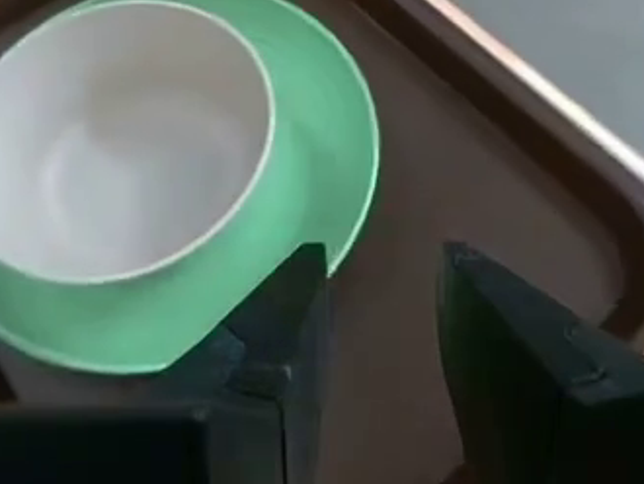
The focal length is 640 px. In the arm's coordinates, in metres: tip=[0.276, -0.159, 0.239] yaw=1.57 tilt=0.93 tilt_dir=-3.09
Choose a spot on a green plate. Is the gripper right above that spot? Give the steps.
Green plate: at (118, 328)
Going straight down, the gripper lands at: (374, 455)
Gap right in the image ≈ -0.134 m
Gap up in the image ≈ 0.060 m
Image right, in the arm's axes = (cos(yaw), sin(yaw)) = (cos(1.57), sin(1.57)) = (0.001, 1.000)
Image up, in the arm's axes = (-sin(yaw), cos(yaw)) = (-1.000, 0.001)
Move = gap right × image right + gap up × image up = -0.134 × (0.001, 1.000) + 0.060 × (-1.000, 0.001) = (-0.060, -0.134) m
New position = tip + move = (0.276, -0.159) + (-0.060, -0.134) = (0.216, -0.293) m
Length of the move = √((-0.060)² + (-0.134)²) = 0.147 m
Lined up (within 0.02 m)? 0.147 ≥ 0.02, so no
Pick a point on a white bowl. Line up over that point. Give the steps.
White bowl: at (108, 153)
Going straight down, the gripper lands at: (374, 455)
Gap right in the image ≈ -0.158 m
Gap up in the image ≈ 0.169 m
Image right, in the arm's axes = (cos(yaw), sin(yaw)) = (cos(1.57), sin(1.57)) = (0.001, 1.000)
Image up, in the arm's axes = (-sin(yaw), cos(yaw)) = (-1.000, 0.001)
Move = gap right × image right + gap up × image up = -0.158 × (0.001, 1.000) + 0.169 × (-1.000, 0.001) = (-0.169, -0.158) m
New position = tip + move = (0.276, -0.159) + (-0.169, -0.158) = (0.107, -0.317) m
Length of the move = √((-0.169)² + (-0.158)²) = 0.231 m
Lined up to begin with (within 0.02 m)? 0.231 ≥ 0.02, so no
